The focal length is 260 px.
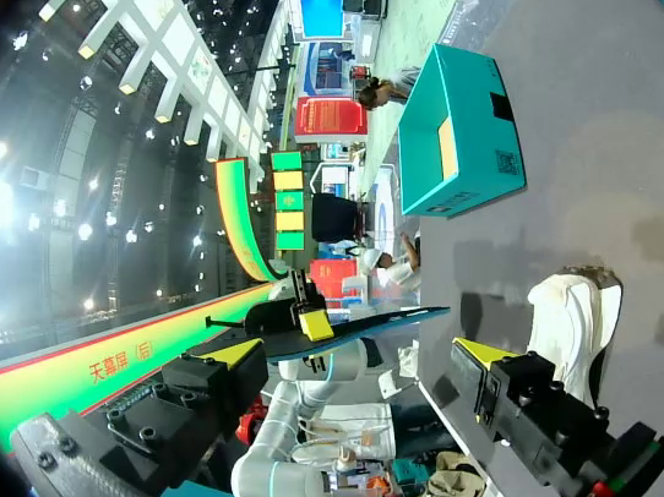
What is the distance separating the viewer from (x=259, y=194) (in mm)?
7954

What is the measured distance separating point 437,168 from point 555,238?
1.611ft

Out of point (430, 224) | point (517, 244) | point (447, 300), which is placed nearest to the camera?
point (517, 244)

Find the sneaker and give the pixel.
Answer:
(580,306)

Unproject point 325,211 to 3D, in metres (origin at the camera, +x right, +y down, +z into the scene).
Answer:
(-0.180, -0.962, 6.651)

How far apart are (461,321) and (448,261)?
0.182 m

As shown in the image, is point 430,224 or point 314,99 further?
point 314,99

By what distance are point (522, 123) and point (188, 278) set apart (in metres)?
7.865

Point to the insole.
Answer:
(366,322)

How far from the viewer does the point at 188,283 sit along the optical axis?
6.661 metres

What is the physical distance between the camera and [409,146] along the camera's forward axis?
2.339 ft

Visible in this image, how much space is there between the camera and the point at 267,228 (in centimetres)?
810.5

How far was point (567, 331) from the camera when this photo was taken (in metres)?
0.167

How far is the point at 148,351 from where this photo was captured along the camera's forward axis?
4.684m

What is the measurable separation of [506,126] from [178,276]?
7.551 m

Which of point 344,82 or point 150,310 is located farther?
point 344,82

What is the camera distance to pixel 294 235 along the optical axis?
315.24 inches

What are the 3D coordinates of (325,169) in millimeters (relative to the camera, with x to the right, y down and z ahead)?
(-235, -2418, 7722)

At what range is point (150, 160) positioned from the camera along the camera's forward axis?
485.2cm
